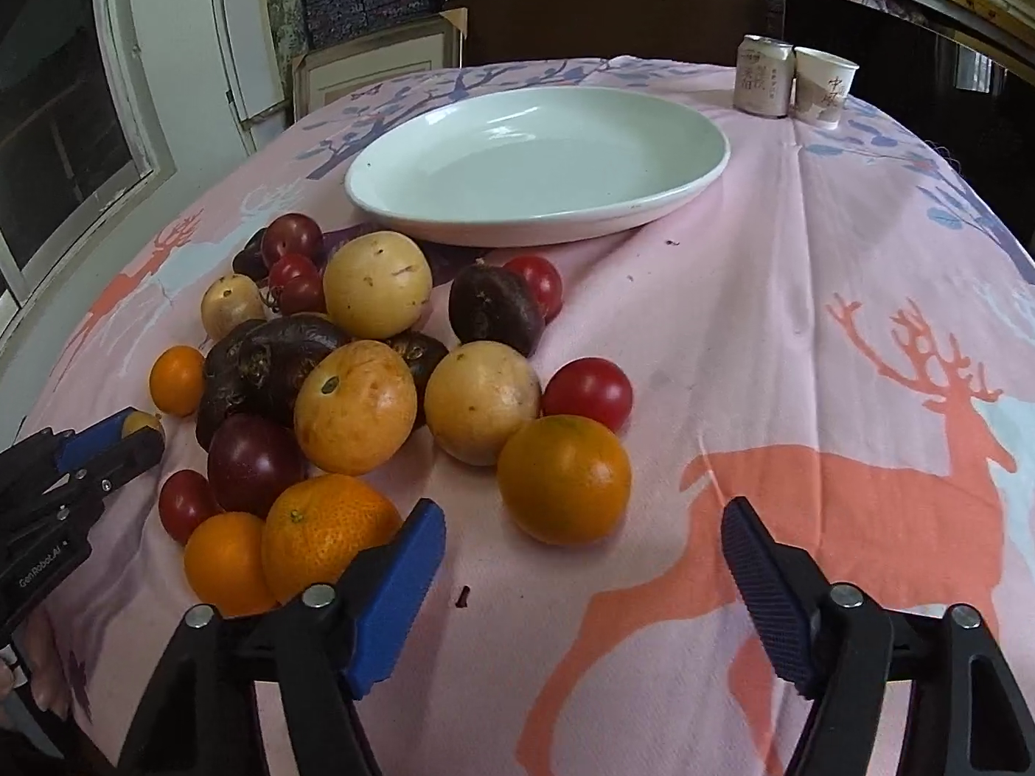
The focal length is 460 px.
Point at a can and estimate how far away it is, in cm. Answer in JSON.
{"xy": [764, 75], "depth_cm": 36.6}
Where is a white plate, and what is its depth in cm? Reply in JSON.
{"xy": [535, 165], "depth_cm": 29.4}
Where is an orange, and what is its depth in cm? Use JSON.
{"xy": [564, 471], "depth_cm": 11.7}
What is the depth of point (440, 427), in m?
0.14
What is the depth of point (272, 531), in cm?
9.9
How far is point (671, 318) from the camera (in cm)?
19.5
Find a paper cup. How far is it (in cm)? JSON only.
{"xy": [822, 75], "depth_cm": 34.0}
